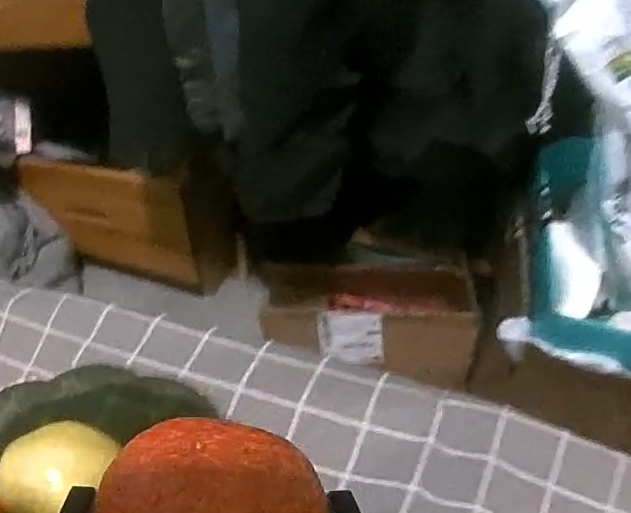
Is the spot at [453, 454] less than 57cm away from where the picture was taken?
Yes.
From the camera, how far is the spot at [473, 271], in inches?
31.8in.
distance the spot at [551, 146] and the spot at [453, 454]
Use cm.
39.0cm.
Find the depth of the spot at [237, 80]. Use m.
0.534m.
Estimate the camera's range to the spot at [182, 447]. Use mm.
96mm.
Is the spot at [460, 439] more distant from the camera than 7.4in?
Yes.
